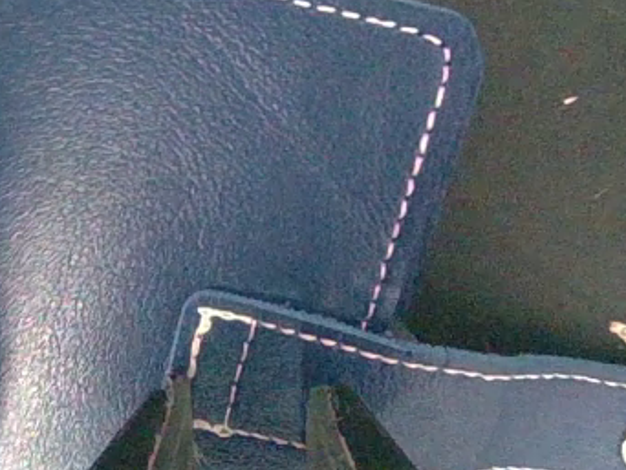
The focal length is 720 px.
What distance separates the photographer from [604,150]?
10.8 cm

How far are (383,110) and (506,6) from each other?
0.028 m

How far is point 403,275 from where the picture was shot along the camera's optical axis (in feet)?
0.320

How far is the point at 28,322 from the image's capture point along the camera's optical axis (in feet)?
0.322

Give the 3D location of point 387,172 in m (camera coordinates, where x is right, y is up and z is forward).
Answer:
(0.009, 0.008, 0.093)

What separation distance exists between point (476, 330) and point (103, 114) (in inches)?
2.56

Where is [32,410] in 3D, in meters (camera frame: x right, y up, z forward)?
(-0.040, -0.025, 0.101)

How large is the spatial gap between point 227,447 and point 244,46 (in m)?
0.055

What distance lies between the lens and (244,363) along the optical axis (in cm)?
9.7

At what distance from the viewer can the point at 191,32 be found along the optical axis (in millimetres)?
89

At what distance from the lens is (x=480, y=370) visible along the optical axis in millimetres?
103

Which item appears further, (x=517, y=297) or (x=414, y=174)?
(x=517, y=297)

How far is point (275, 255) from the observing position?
0.314ft

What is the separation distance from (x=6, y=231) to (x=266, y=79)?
42 millimetres

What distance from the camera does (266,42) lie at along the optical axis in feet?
0.293

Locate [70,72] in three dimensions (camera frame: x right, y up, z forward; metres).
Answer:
(-0.032, 0.021, 0.090)

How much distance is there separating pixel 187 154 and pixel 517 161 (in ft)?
0.161

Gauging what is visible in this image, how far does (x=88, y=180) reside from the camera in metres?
0.093

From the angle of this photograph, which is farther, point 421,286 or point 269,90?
point 421,286
